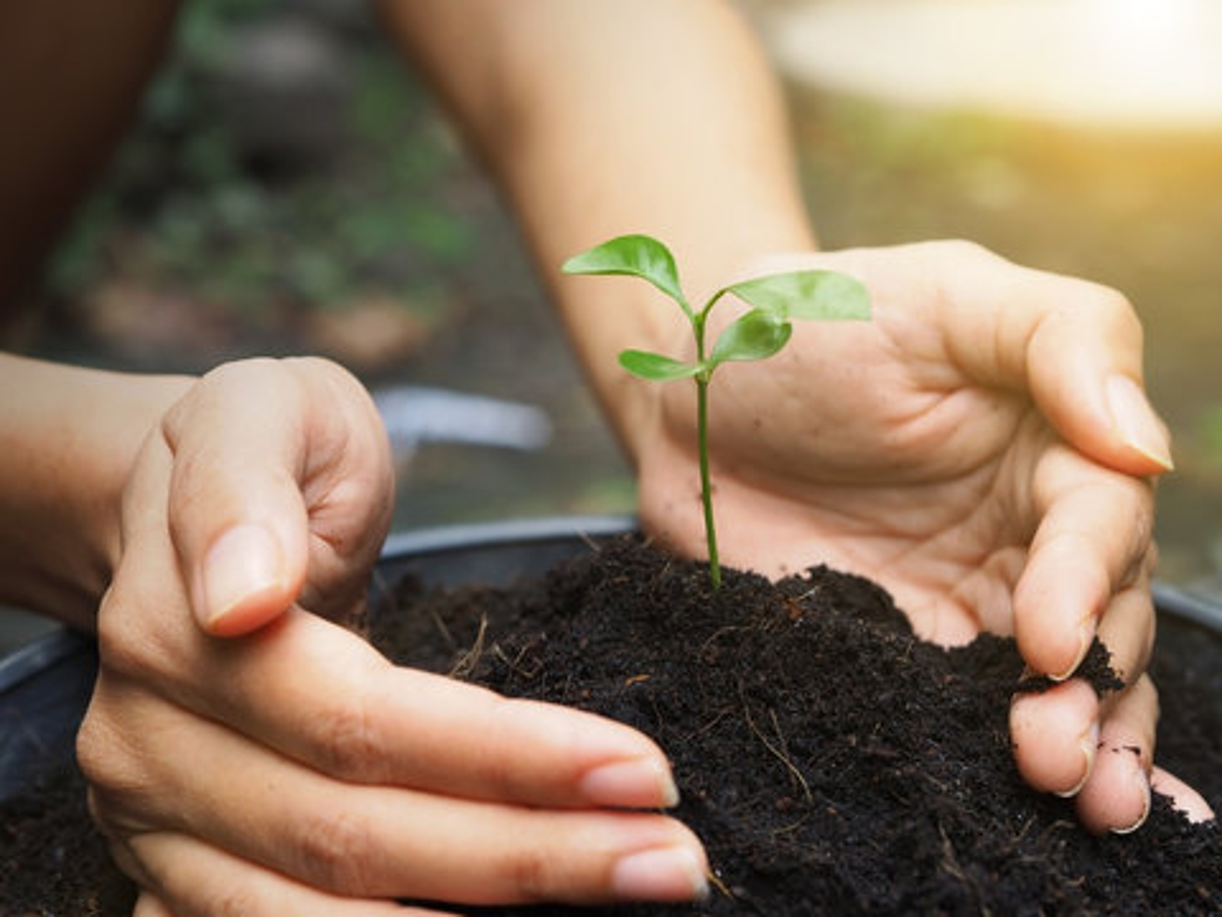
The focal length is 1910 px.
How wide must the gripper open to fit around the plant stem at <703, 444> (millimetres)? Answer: ~2 mm
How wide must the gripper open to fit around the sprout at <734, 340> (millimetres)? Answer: ~53 mm
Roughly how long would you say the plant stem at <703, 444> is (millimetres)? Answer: ~48 mm
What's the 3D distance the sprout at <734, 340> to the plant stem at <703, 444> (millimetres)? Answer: ~19 mm
